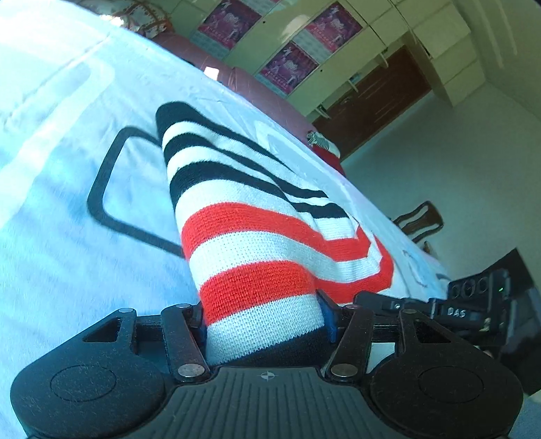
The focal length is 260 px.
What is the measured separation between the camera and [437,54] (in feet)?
6.65

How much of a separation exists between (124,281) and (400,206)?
10.392 ft

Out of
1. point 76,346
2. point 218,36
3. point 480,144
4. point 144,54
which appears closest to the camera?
point 76,346

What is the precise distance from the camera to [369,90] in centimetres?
288.5

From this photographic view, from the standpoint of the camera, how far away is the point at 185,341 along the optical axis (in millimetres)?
72

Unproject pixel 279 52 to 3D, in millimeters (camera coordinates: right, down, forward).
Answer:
(90, -1575, 2104)

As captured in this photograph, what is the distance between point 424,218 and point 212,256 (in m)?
2.92

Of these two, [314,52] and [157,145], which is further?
[314,52]

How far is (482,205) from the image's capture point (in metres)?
2.05

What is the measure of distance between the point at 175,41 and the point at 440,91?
3158 millimetres

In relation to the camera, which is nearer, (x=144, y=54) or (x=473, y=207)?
(x=144, y=54)

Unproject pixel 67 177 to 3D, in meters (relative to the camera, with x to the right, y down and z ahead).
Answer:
(-0.108, -0.024, 0.108)

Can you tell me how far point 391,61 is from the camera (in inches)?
100.98

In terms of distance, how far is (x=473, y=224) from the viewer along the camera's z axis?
2069 millimetres

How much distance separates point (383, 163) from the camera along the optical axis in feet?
10.69

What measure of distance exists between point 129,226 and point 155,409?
101 mm

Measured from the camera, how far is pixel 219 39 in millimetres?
1933
